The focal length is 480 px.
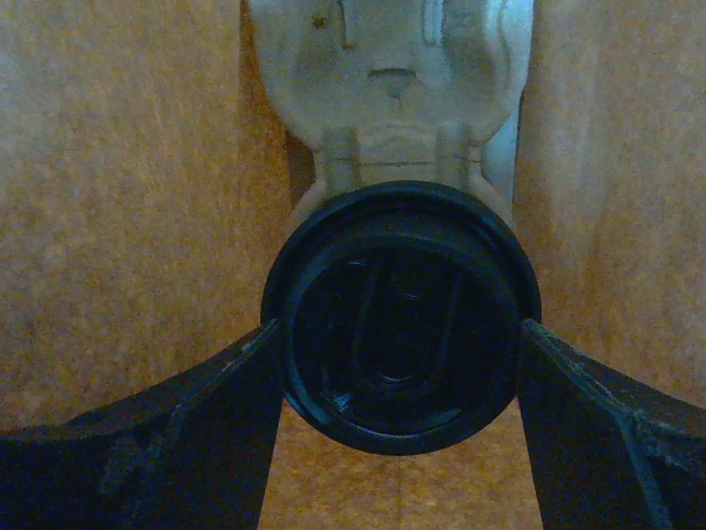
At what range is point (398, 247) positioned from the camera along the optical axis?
12.6 centimetres

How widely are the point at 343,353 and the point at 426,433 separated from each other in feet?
0.116

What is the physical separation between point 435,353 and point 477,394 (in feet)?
0.059

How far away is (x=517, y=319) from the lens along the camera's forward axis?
0.131 meters

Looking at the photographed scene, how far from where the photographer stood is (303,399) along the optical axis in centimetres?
14.1

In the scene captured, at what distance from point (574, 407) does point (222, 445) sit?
0.069 meters

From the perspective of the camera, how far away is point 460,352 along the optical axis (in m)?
0.136

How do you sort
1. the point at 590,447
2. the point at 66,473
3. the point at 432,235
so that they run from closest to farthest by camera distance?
the point at 66,473
the point at 590,447
the point at 432,235

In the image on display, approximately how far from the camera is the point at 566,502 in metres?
0.094

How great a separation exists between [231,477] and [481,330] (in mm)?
74

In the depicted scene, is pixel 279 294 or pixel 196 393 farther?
pixel 279 294

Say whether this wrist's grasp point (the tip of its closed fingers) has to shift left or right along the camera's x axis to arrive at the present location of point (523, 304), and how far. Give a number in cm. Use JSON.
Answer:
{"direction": "right", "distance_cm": 3.6}

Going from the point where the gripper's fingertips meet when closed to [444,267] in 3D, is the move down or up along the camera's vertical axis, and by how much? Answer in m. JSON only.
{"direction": "up", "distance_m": 0.019}

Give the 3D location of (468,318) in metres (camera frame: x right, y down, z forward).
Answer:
(0.033, 0.015, 0.133)

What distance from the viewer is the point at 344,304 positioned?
0.452 feet

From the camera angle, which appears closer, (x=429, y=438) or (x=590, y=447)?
(x=590, y=447)

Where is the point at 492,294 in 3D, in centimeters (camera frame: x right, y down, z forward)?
(3.8, 0.8, 12.6)

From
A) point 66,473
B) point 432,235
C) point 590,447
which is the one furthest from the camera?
point 432,235

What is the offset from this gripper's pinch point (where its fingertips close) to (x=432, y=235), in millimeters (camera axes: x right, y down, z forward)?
(7, -28, -22)

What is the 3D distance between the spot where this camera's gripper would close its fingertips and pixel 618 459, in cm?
8.4

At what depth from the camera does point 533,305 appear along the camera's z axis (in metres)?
0.137

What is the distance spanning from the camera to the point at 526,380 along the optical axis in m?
0.124

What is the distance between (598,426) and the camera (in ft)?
0.253

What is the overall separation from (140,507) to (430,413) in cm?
9.2

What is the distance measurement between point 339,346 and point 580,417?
0.073 meters

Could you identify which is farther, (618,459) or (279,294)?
(279,294)

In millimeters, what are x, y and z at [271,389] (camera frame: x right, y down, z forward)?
(-21, 33, 128)
